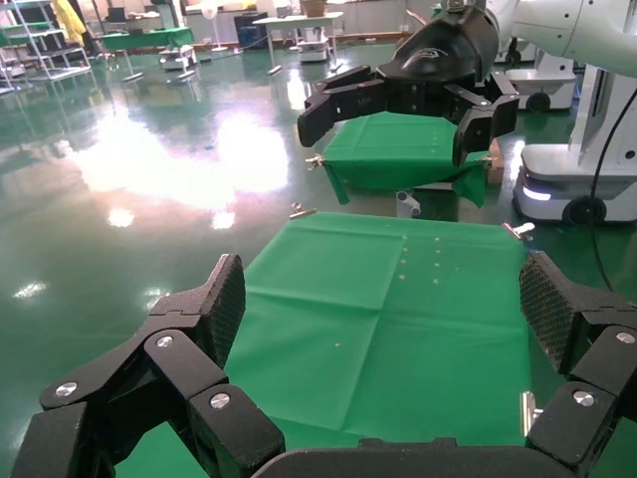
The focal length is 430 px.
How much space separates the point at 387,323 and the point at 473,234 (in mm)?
369

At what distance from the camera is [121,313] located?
1.885m

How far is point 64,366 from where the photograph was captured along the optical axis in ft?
5.439

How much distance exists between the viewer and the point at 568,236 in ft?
6.434

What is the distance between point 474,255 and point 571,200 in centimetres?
137.1

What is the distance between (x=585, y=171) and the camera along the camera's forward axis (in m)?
1.930

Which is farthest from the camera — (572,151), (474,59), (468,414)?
(572,151)

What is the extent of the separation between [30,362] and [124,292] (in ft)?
1.439

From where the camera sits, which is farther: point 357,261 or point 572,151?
point 572,151

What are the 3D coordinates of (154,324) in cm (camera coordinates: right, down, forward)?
(-4.3, 2.3, 11.9)

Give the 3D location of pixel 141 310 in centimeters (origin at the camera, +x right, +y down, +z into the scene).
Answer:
(-74.1, 30.2, 188.7)

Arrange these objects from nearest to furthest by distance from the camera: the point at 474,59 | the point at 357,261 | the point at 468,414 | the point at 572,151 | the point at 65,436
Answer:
the point at 65,436 → the point at 474,59 → the point at 468,414 → the point at 357,261 → the point at 572,151

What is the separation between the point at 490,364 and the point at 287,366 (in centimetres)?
33.1

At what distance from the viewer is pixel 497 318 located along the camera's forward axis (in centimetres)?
76.3

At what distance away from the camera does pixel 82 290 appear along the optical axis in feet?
6.667

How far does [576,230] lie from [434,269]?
1490 millimetres

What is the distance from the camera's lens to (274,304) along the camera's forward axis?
2.802 ft

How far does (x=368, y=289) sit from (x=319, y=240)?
0.716 feet

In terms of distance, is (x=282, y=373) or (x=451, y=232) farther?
(x=451, y=232)

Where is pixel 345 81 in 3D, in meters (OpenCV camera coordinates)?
(0.021, -0.119, 0.327)

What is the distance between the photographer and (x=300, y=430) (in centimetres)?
61.8

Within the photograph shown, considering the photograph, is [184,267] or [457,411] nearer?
[457,411]

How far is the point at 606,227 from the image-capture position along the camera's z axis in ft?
6.492
